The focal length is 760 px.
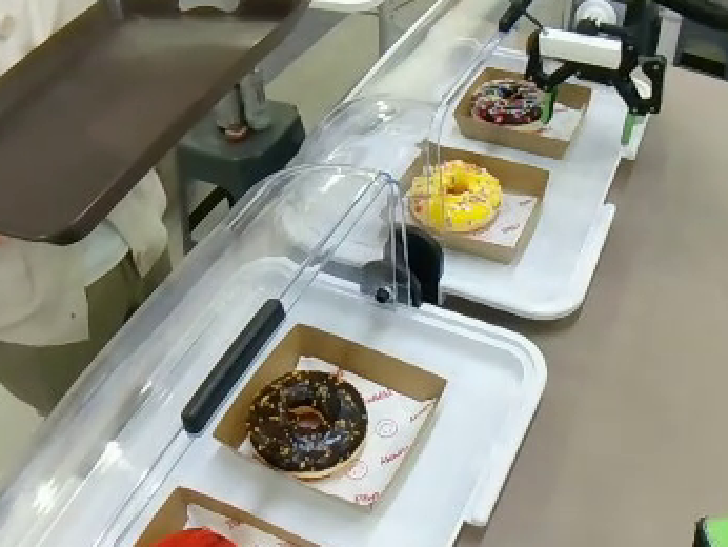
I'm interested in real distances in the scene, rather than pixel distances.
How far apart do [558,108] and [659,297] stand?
32.0 centimetres

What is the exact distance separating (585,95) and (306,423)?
1.915ft

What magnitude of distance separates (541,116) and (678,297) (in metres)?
0.28

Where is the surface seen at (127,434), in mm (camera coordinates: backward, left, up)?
(-388, 127, -84)

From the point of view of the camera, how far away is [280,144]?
1738mm

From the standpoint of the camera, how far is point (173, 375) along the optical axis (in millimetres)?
421

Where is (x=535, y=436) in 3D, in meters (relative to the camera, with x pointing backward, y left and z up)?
(-0.593, -0.138, -0.131)

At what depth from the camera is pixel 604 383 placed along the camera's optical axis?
62.6 cm

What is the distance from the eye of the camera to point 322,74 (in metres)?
2.59

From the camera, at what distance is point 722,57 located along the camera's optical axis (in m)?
2.42

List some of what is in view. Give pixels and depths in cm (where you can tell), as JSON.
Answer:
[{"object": "chocolate donut", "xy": [308, 421], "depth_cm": 57.7}, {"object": "raised clear lid", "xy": [106, 449]}]

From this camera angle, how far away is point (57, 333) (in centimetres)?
81.8

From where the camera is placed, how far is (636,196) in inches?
31.66

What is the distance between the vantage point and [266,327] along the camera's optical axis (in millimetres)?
423

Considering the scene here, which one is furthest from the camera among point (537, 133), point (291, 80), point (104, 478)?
point (291, 80)

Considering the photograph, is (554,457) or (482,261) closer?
(554,457)

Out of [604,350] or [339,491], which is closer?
[339,491]

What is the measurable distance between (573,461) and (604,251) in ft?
0.83
